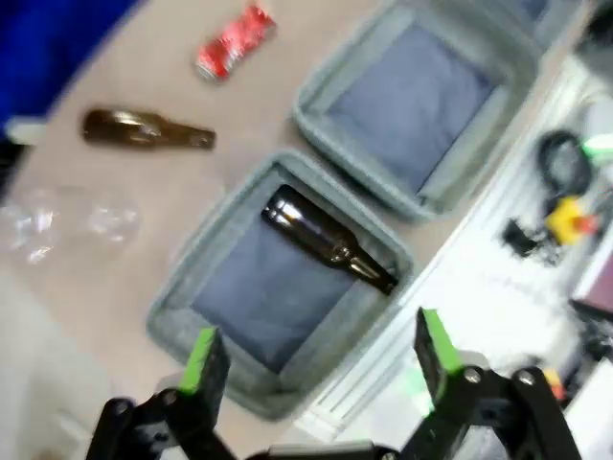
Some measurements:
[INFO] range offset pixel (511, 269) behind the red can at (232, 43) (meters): 0.209
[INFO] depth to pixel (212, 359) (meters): 0.123
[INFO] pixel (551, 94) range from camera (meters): 0.597
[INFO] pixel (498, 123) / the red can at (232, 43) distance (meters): 0.371
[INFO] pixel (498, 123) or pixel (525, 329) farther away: pixel (525, 329)
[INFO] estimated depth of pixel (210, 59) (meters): 0.394
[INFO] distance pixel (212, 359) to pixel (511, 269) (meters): 0.662
